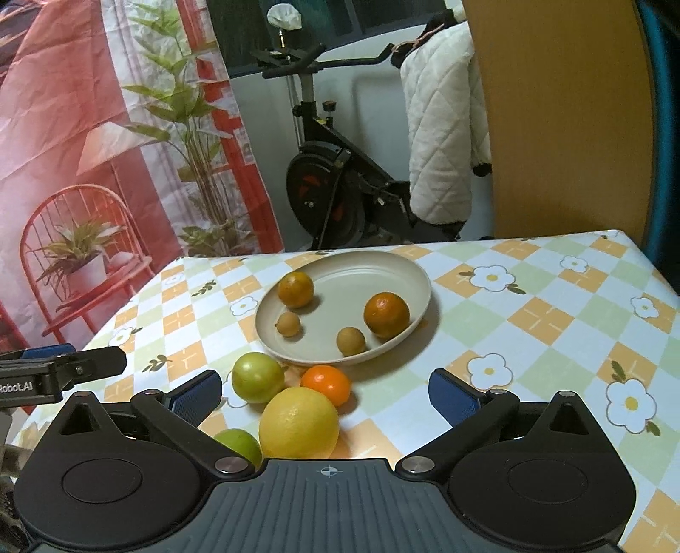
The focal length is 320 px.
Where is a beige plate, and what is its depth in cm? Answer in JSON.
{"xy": [345, 279], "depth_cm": 40.4}
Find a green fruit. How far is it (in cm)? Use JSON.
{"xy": [258, 377], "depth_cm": 26.0}
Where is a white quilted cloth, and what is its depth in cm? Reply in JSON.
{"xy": [440, 75], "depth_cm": 53.7}
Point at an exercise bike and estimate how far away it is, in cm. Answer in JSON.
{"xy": [341, 195], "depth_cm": 123.7}
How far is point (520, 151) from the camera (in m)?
0.426
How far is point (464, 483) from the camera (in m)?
0.046
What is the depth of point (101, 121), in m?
0.671
